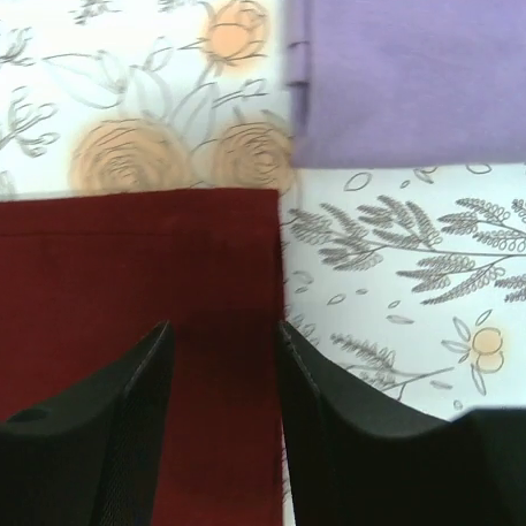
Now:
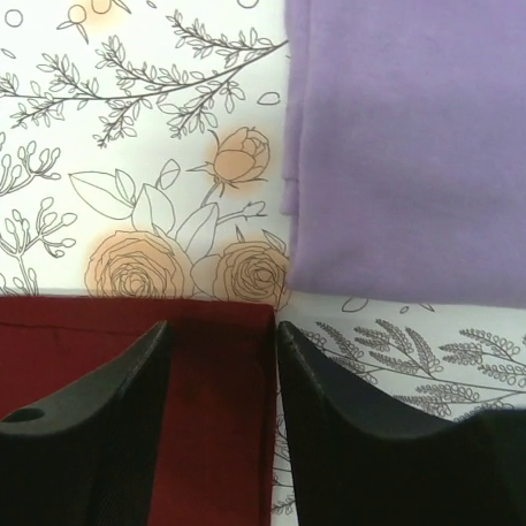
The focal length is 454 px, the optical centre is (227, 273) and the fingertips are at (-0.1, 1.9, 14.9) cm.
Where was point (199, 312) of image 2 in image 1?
[201, 203]
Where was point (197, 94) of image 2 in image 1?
out of view
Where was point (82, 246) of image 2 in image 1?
[64, 142]
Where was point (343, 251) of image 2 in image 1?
[352, 120]
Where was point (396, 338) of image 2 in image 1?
[398, 214]
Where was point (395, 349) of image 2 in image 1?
[397, 225]
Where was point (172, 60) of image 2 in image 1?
out of view
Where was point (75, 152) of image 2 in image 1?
[49, 32]
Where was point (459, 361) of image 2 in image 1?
[456, 231]
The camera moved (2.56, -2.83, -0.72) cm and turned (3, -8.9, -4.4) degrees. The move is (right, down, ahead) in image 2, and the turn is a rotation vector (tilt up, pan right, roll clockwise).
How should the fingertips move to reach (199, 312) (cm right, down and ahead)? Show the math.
In image 1: (201, 203)
Lens distortion: small
Corrected for the turn = (201, 203) rotated by (-3, 8.9, 4.4) degrees = (276, 228)
Parallax in y = 228 - 312 = -84 px
Pixels from centre = 228 - 273 = -45 px
Depth = (focal length · move down - pixels from centre · move ahead) / parallax = (454 · (-2.83) - (-45) · (-0.72)) / (-84) = (-1284.82 - 32.4) / (-84) = -1317.22 / (-84) = 15.7 cm
Right of the camera = (x - centre x) · depth / focal length = (199 - 227) · 15.7 / 454 = -1.0 cm
Down from the camera = (y - centre y) · depth / focal length = (312 - 273) · 15.7 / 454 = 1.3 cm
From the fingertips = (right, down, depth) - fingertips = (-1.0, 1.3, 15.7) - (-0.1, 1.9, 14.9) = (-0.9, -0.6, 0.8) cm
Between the fingers? maybe
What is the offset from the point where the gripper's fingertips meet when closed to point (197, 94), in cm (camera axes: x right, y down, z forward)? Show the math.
In image 1: out of view, so can't triangulate
Depth ≈ 14.6 cm
Right of the camera = (x - centre x) · depth / focal length = (197 - 227) · 14.6 / 454 = -1.0 cm
Down from the camera = (y - centre y) · depth / focal length = (94 - 273) · 14.6 / 454 = -5.8 cm
From the fingertips = (right, down, depth) - fingertips = (-1.0, -5.8, 14.6) - (-0.1, 1.9, 14.9) = (-0.9, -7.7, -0.3) cm
Between the fingers? no
